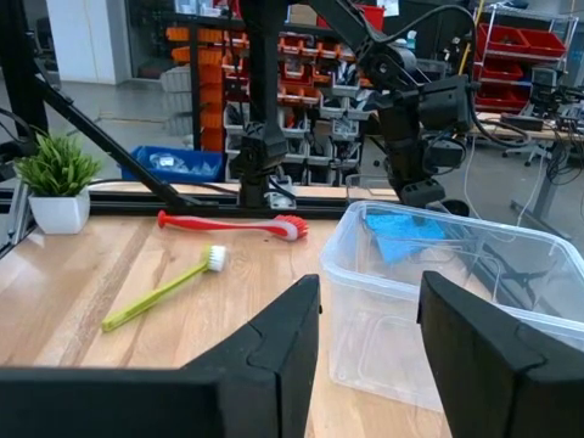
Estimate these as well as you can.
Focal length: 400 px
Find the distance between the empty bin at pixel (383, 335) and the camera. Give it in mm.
364 mm

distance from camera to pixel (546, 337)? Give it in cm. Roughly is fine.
6 cm

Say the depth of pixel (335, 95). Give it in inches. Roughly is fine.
89 in

